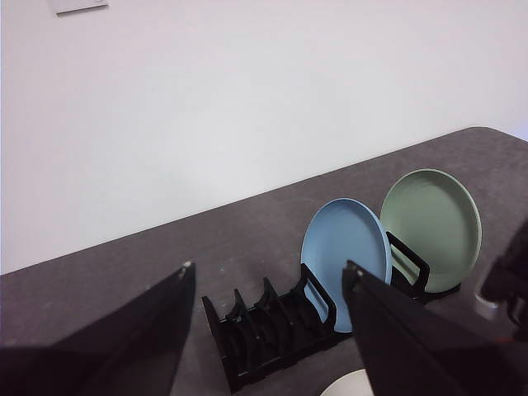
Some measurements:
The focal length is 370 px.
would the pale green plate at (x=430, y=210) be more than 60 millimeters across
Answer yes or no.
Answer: yes
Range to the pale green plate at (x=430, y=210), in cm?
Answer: ~62.9 centimeters
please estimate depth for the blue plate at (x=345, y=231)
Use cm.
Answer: ~60.3 centimeters
